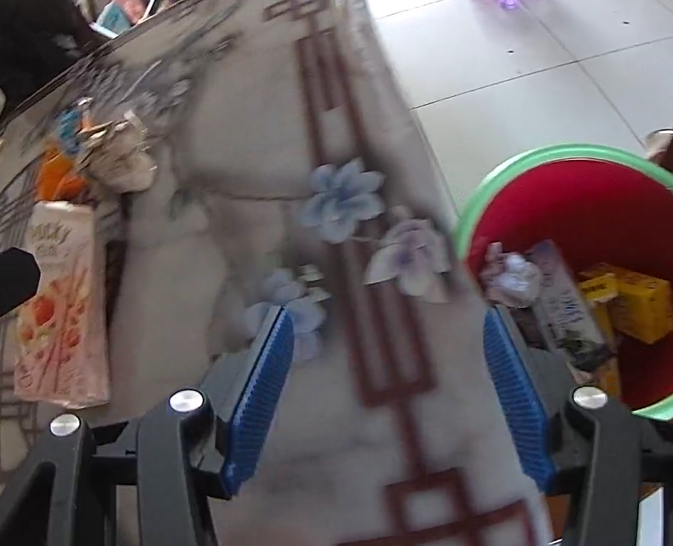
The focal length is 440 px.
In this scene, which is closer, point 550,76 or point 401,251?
point 401,251

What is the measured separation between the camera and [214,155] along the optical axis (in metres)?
0.357

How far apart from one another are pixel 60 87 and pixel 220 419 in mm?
758

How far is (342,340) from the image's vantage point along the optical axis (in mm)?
250

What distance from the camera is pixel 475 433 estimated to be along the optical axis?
0.673ft

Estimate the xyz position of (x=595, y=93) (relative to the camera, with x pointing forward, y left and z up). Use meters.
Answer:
(1.086, -0.791, 0.533)

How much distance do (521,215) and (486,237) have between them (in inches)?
1.85

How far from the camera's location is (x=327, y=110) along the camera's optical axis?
1.095 feet

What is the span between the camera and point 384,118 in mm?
316

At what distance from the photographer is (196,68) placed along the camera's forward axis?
1.438ft

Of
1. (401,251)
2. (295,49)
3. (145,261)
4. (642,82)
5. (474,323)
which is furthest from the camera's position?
(642,82)

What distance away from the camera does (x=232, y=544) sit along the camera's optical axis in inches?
8.63

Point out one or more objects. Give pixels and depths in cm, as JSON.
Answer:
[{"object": "pale carton", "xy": [566, 309], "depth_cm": 35.5}, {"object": "crumpled paper ball", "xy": [509, 273], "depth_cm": 36.6}, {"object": "yellow box", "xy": [634, 302], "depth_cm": 34.7}]

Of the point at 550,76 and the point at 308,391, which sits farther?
the point at 550,76

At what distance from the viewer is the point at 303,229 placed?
0.292 meters

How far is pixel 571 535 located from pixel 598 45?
161.3cm

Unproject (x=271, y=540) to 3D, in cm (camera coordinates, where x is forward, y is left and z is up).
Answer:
(21.4, 4.1, -15.4)

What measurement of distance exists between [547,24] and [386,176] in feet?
4.818
